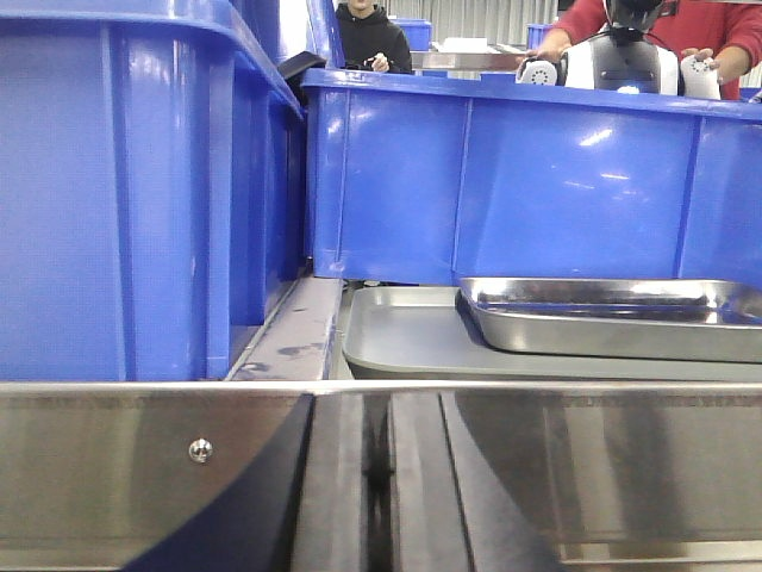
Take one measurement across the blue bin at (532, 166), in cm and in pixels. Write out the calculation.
Actual span ≈ 16.1 cm
Opposite edges: (526, 275), (538, 86)
Span in pixels = √((538 - 526)² + (275 - 86)²) = 189 px
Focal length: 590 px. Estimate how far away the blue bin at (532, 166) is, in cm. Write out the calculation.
Distance from the camera = focal length × actual span / span in pixels = 590 × 16.1 / 189 = 50.3 cm
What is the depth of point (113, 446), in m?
0.237
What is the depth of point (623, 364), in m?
0.357
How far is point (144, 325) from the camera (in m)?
0.237
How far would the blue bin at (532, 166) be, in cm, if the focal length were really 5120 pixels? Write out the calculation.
Distance from the camera = focal length × actual span / span in pixels = 5120 × 16.1 / 189 = 436.1 cm
